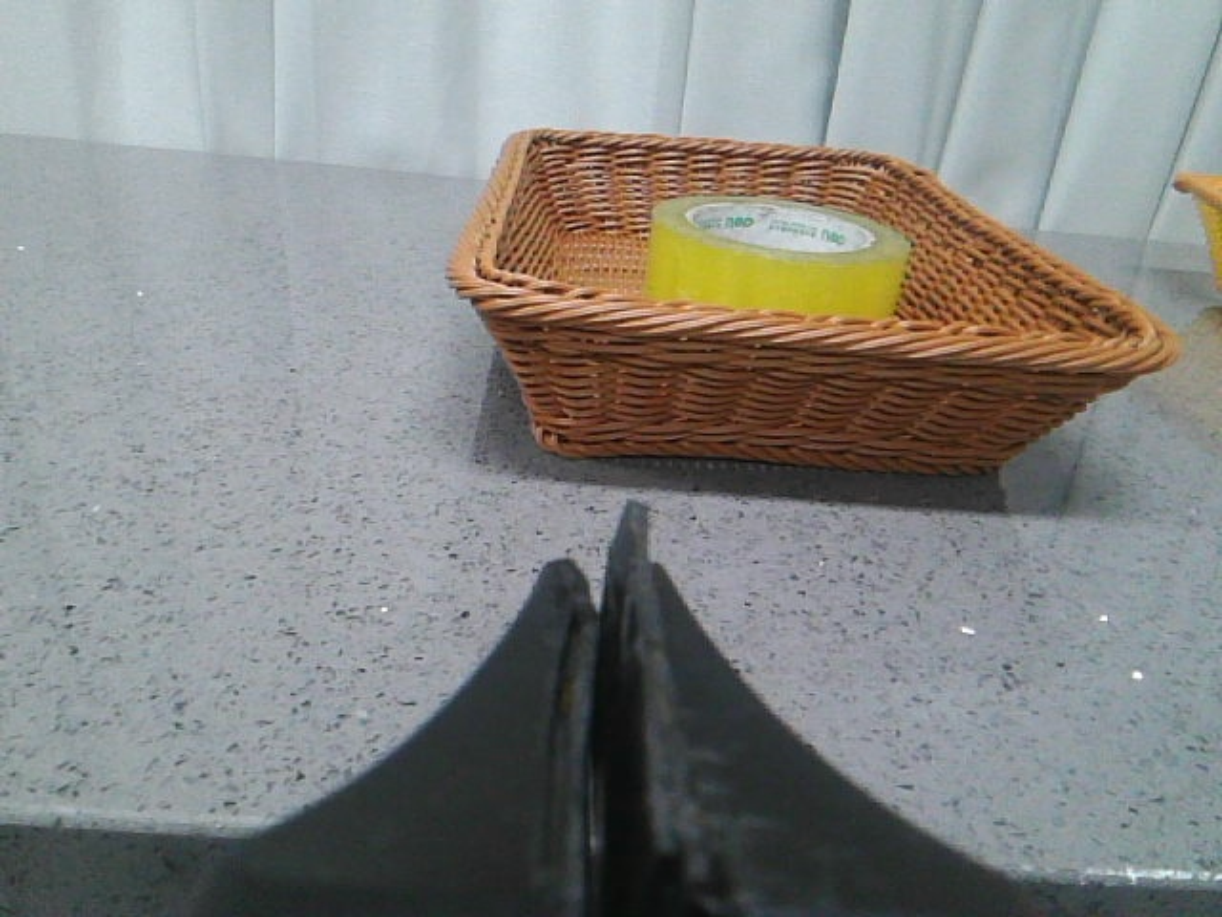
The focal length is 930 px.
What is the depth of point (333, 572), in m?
0.26
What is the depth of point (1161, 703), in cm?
24.3
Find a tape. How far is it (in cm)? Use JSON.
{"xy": [776, 256], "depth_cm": 36.1}
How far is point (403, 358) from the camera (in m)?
0.40
